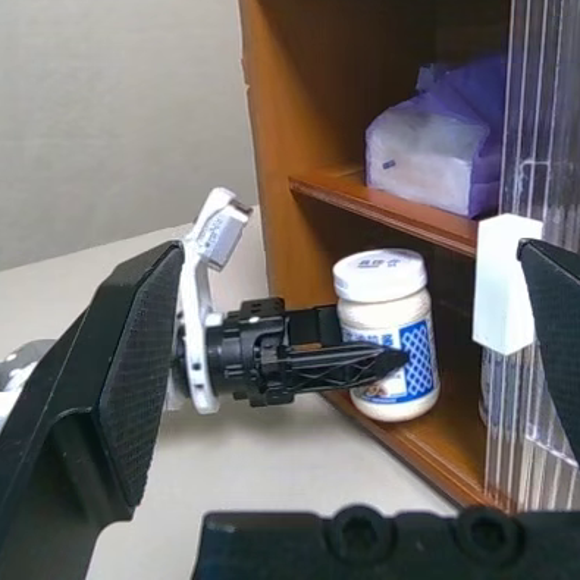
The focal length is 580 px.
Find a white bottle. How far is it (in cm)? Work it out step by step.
Location: (382, 294)
Edges: (376, 250), (400, 420)
Apparent size = √((400 - 376)² + (420 - 250)²) = 172 px
True size ≈ 9.9 cm
Distance = focal length · true size / apparent size = 580 · 9.9 / 172 = 33.4 cm
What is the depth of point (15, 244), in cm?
90.0
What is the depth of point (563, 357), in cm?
9.0
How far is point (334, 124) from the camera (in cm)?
38.7
